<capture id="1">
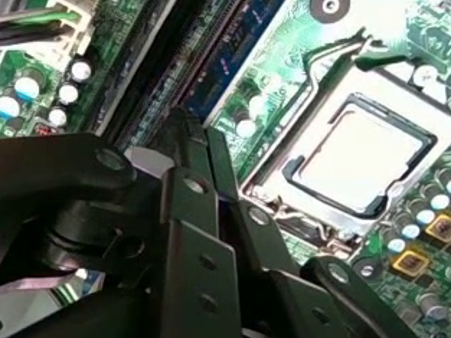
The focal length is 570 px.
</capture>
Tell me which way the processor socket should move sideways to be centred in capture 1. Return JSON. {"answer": "left"}
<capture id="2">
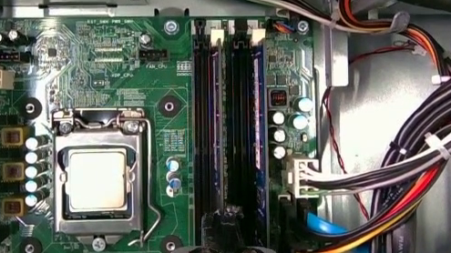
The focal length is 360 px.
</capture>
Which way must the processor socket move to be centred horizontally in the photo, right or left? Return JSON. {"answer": "right"}
